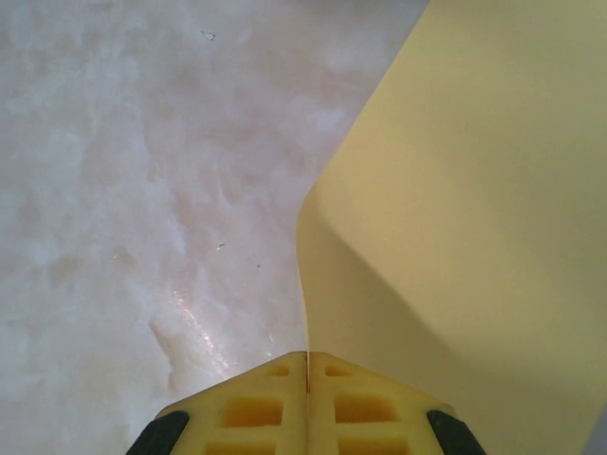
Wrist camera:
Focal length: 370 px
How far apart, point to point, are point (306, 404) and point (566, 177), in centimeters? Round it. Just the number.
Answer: 10
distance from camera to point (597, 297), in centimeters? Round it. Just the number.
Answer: 10
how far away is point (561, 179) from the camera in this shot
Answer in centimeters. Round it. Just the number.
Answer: 11
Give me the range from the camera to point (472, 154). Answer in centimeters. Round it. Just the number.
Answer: 12
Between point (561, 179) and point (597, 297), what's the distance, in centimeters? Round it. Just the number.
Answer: 4
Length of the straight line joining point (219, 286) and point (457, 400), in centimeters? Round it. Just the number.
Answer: 8
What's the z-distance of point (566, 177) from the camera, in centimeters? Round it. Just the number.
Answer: 11
